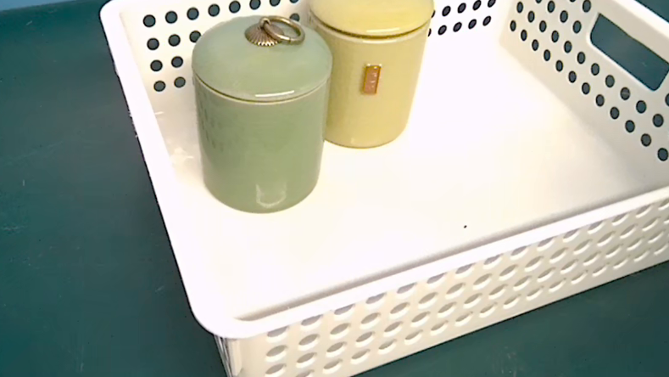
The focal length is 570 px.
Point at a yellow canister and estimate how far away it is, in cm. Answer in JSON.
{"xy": [371, 7], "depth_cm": 34.0}
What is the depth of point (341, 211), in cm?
35.0
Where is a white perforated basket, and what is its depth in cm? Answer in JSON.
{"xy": [552, 177], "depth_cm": 37.8}
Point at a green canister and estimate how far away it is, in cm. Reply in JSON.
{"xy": [259, 63], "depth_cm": 30.3}
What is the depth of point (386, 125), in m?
0.382
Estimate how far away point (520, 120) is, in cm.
41.3
